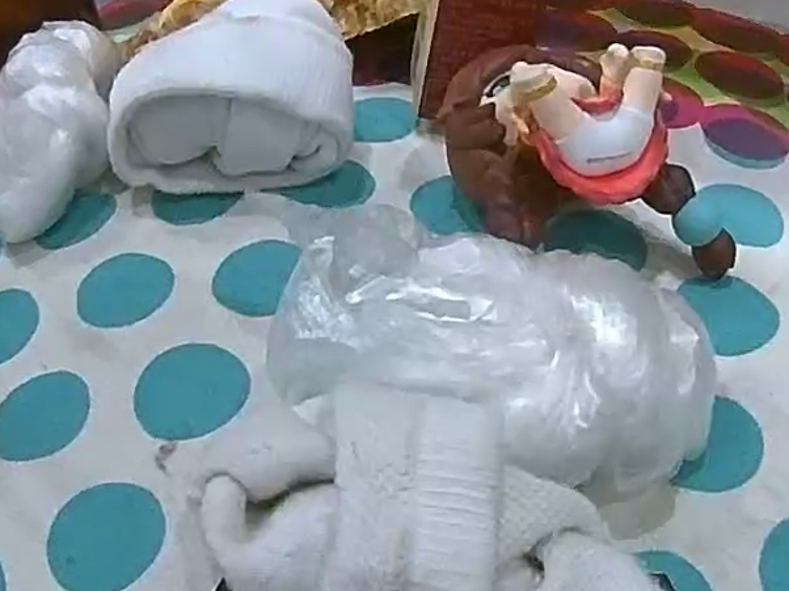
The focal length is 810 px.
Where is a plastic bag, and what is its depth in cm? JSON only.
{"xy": [598, 370], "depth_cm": 11.8}
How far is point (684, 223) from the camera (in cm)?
17.0
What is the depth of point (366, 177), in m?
0.20
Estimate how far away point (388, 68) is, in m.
0.24
